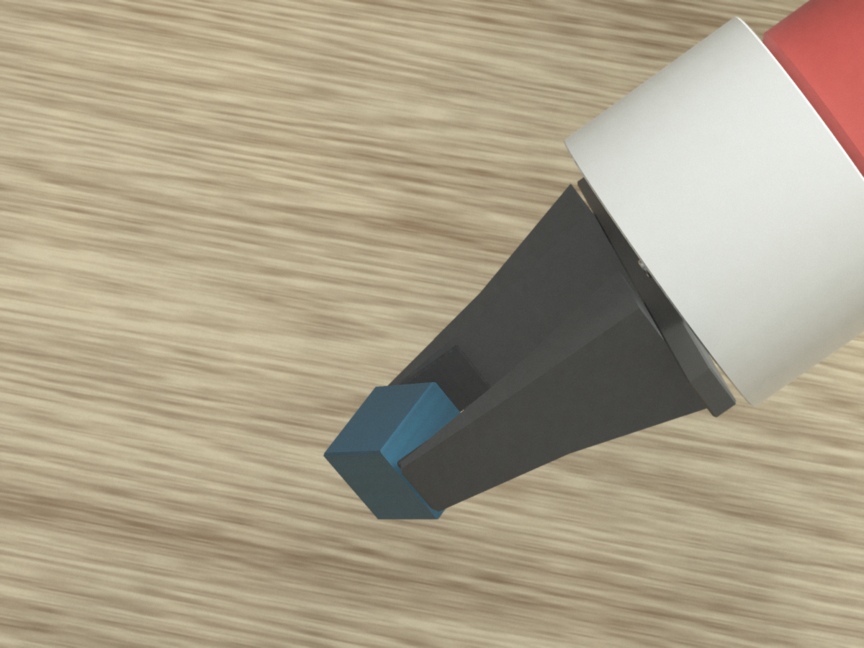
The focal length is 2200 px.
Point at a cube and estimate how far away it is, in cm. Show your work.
Location: (387, 443)
Edges: (379, 518), (398, 385)
Apparent span = √((398 − 379)² + (518 − 385)²) = 134 px
Actual span ≈ 3.4 cm
Depth = focal length × actual span / apparent span = 2200 × 3.4 / 134 = 55.8 cm
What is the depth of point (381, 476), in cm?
52.3
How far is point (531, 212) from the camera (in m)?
0.805
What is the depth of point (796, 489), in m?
0.749
